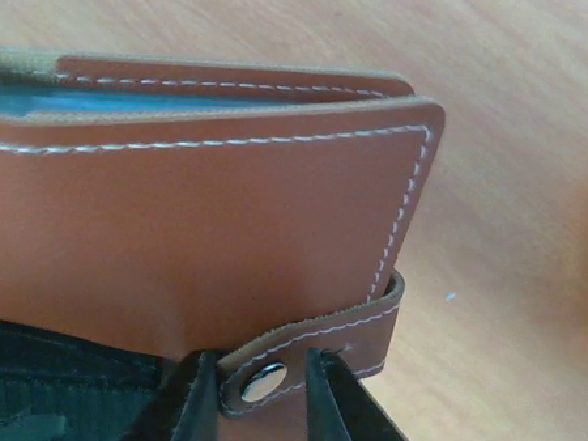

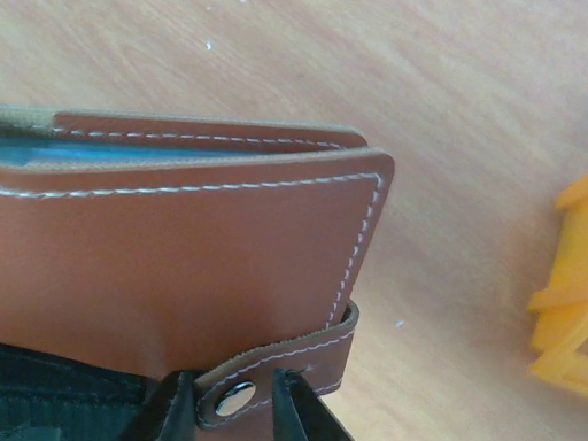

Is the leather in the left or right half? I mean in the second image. left
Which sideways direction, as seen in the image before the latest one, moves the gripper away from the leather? right
